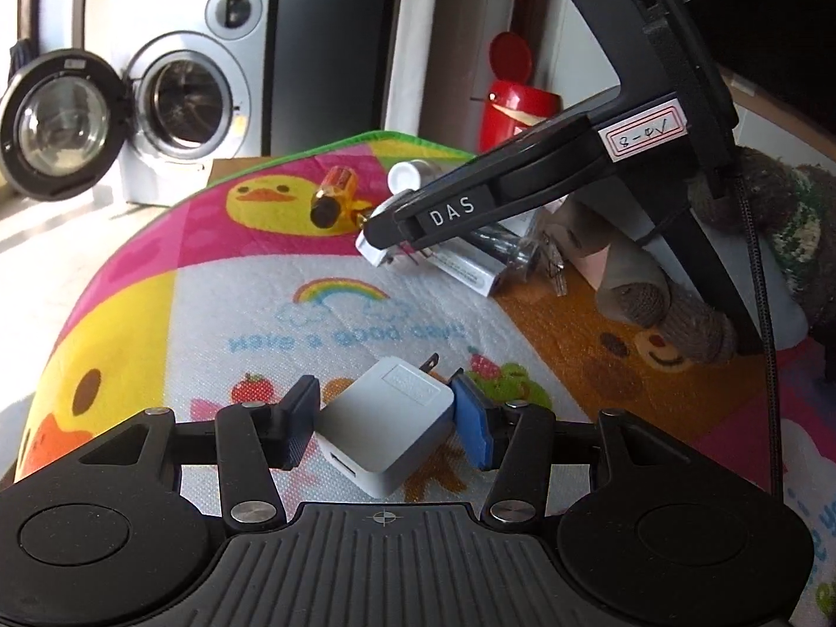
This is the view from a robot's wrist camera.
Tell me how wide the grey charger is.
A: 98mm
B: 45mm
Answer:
B
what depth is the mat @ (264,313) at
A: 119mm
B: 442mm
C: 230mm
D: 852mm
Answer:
C
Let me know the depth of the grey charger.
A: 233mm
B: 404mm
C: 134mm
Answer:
C
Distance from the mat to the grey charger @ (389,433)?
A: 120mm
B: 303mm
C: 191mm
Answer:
A
